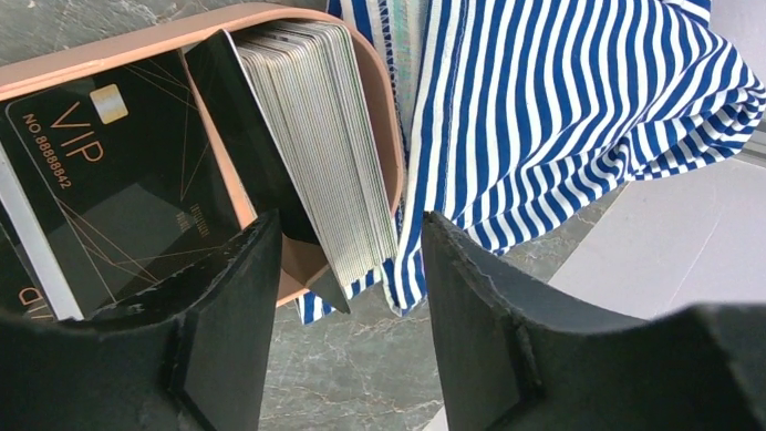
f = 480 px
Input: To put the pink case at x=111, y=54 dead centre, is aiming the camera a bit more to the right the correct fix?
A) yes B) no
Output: B
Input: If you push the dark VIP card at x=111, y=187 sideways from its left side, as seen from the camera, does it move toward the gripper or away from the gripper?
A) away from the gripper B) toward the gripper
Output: B
